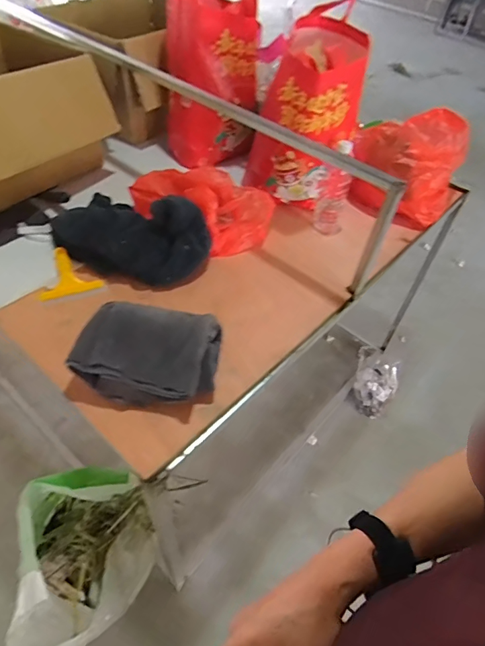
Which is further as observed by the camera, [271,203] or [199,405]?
[271,203]

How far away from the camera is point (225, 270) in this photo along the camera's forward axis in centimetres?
98.4

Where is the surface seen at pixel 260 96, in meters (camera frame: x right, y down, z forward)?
(0.049, -0.625, 1.172)

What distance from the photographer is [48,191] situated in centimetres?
110.2

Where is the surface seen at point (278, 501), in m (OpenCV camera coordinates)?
(0.123, 0.612, 1.454)

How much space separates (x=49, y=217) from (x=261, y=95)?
653 mm

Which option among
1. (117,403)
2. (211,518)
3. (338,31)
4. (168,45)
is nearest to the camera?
(117,403)

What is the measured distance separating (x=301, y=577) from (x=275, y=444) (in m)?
1.219

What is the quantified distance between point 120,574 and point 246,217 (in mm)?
800

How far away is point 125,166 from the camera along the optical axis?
1.268 meters

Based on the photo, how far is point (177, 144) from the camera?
1.270 m

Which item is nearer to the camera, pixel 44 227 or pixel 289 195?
pixel 44 227

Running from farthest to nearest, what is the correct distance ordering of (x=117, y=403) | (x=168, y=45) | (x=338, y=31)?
(x=168, y=45) > (x=338, y=31) > (x=117, y=403)

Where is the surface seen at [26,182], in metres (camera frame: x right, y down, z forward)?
(-0.558, -0.364, 1.099)

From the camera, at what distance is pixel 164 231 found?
0.932 meters

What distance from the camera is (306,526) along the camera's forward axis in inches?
56.20

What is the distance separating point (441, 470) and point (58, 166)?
3.757ft

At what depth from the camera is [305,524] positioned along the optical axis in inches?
56.25

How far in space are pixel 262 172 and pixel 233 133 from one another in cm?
20.8

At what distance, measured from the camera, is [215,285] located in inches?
37.43

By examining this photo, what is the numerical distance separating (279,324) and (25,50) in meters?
1.053

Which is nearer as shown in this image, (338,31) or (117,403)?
(117,403)

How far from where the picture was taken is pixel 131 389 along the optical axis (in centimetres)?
70.8
